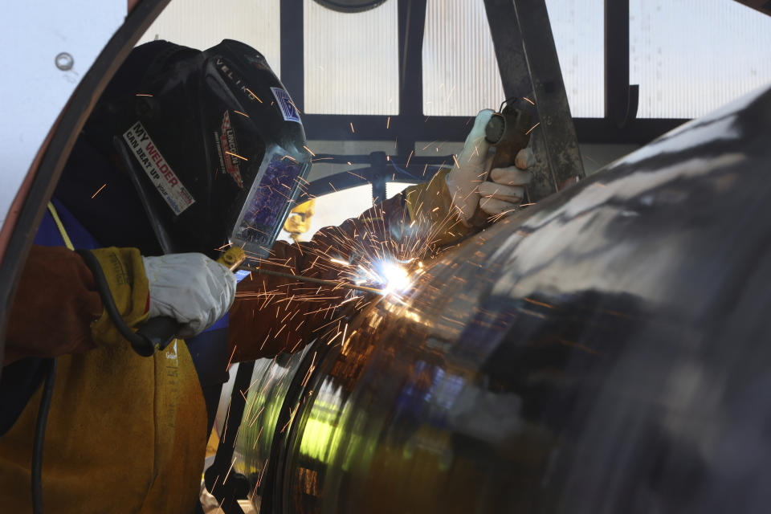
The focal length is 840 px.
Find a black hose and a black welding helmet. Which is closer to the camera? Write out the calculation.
Black hose: at (112, 307), depth ~ 102.6 cm
Black welding helmet: at (214, 148), depth ~ 135.7 cm
Comparison: 102.6 < 135.7
Closer to the camera: black hose
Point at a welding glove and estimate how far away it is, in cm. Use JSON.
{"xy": [478, 173], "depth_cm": 137.6}
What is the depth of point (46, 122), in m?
0.759
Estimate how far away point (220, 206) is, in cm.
138.1
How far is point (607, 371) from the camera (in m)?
0.728
